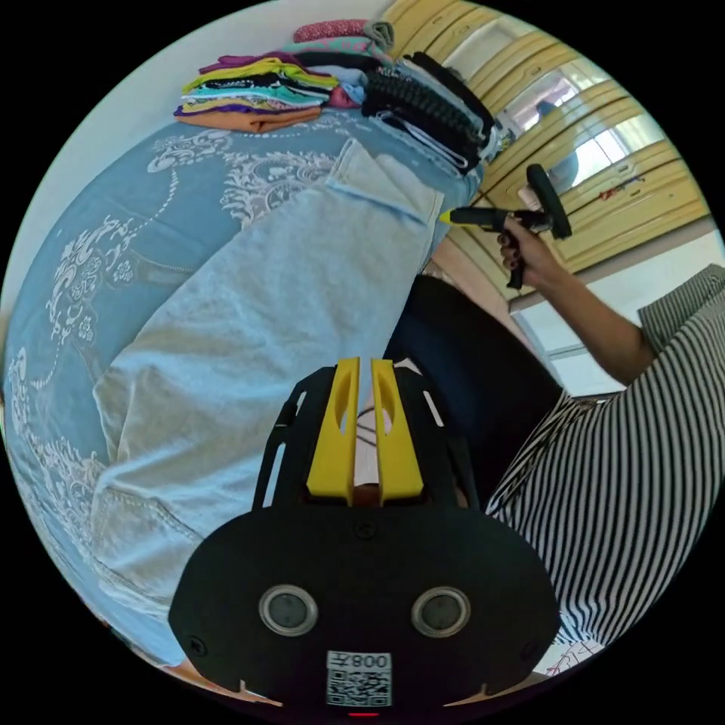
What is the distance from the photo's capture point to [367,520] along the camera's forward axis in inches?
1.94

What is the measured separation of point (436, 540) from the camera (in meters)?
0.044

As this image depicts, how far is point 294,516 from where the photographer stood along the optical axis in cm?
4.9

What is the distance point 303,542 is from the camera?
43 millimetres

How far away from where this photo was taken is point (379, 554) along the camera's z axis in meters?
0.041

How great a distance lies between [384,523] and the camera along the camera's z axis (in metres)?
0.048

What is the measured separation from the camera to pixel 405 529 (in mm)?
47

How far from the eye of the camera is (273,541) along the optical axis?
0.139 feet

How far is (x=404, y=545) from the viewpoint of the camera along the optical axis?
0.043m
